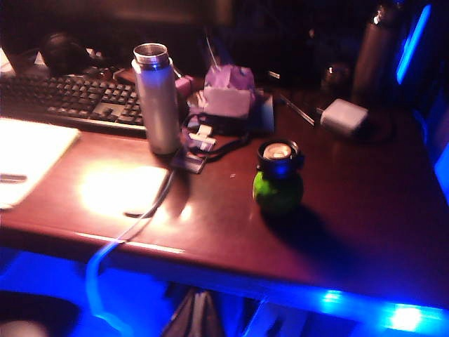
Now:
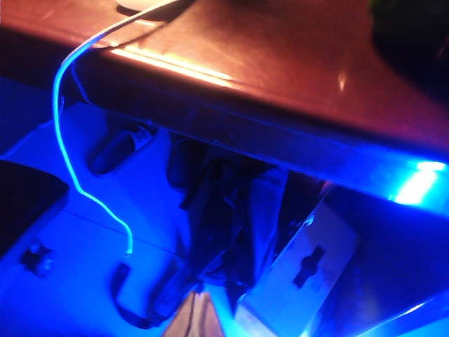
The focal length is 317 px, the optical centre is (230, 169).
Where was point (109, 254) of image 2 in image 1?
out of view
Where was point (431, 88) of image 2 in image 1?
[287, 241]
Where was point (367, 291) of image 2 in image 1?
out of view
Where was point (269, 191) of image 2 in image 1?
hidden
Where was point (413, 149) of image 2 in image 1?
[277, 280]
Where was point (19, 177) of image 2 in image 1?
[46, 307]
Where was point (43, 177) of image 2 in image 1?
[63, 305]
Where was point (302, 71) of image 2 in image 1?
[223, 240]
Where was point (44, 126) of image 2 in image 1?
hidden
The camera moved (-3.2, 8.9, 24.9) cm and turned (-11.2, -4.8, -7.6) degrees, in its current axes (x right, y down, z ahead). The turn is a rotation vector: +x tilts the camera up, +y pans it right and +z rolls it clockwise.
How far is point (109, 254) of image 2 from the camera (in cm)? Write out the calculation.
Match in image 1: out of view, so can't triangulate
Estimated depth ≈ 95.3 cm
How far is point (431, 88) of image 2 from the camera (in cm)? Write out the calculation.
Match in image 1: (287, 241)
Lens distortion: small
With the camera's turn undone = (287, 241) rotated by (11.2, 4.8, 7.6) degrees = (307, 187)
Shift in x = 307 − 431 = -124 px
Pixels from centre = 307 − 230 = 77 px
Depth = (focal length × move right − pixels from centre × move ahead) ÷ shift = (317 × (-3.2) − 77 × 24.9) ÷ (-124) = (-1014.4 − 1917.3) ÷ (-124) = -2931.7 ÷ (-124) = 23.6 cm
